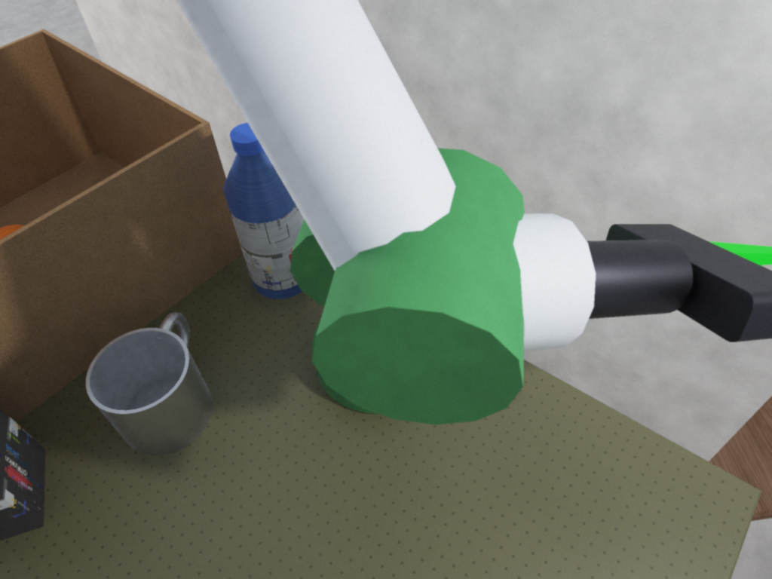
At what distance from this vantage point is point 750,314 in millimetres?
286

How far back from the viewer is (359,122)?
236mm

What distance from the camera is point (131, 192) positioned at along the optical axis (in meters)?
0.512

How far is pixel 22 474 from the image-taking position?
46.4 cm

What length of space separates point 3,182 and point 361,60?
0.660 metres

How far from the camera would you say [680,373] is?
2.395 feet

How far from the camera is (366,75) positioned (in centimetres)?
23.8

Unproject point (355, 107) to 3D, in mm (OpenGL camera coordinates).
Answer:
(-12, 74, -235)

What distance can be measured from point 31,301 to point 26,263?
0.122 feet

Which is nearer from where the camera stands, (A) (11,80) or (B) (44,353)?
(B) (44,353)

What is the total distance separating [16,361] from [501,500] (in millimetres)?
430

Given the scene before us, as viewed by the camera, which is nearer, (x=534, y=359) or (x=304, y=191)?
(x=304, y=191)

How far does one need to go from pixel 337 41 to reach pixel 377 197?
0.064 meters

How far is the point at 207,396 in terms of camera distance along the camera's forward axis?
0.527m

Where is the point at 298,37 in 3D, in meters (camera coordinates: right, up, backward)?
(-0.034, 0.100, -0.230)

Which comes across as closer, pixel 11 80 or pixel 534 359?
pixel 11 80

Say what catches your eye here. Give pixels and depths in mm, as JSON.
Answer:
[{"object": "mug", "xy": [145, 381], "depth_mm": 549}]

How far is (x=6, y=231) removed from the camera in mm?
605
